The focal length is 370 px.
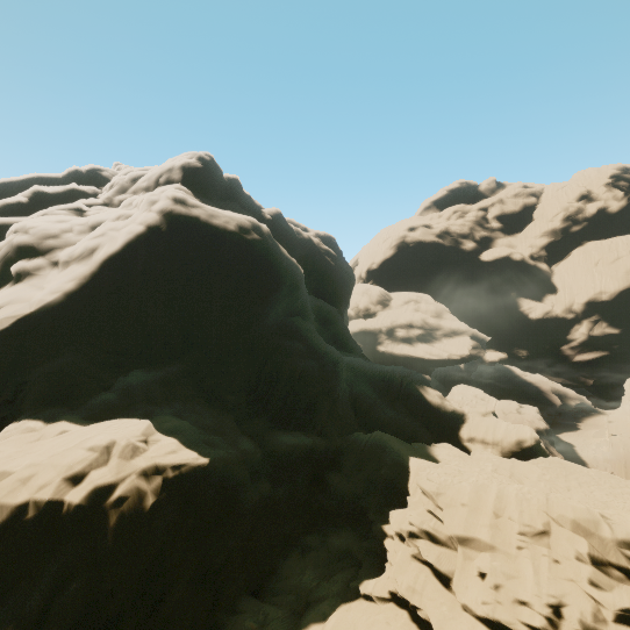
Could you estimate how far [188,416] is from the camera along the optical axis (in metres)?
19.7

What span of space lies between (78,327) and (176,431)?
1013 cm

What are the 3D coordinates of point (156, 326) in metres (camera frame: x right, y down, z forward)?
(-10.60, 0.84, 25.58)

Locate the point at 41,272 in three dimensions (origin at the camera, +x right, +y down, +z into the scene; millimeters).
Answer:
(-17578, -2629, 25071)

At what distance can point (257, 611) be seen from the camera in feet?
45.0

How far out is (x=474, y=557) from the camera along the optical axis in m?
12.4

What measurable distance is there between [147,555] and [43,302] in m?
15.9

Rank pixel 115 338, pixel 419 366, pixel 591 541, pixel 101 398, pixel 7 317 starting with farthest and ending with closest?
pixel 419 366
pixel 115 338
pixel 7 317
pixel 101 398
pixel 591 541

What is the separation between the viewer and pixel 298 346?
28.7 m

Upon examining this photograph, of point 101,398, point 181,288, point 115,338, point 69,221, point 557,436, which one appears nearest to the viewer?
point 101,398

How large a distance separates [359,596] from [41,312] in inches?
838

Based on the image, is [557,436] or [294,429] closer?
[294,429]

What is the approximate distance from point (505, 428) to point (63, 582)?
33.4 m

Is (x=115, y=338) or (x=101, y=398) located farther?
(x=115, y=338)

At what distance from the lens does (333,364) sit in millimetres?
29011

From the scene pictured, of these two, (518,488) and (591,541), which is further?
(518,488)

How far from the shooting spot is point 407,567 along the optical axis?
12.6 meters

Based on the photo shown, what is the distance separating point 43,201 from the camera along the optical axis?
3760cm

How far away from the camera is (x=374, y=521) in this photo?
16554mm

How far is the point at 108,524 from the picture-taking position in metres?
12.2

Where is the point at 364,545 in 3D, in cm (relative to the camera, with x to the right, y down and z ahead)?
(218, 1011, 1563)

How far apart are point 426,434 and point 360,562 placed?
1999 centimetres

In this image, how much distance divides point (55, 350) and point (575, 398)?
273ft
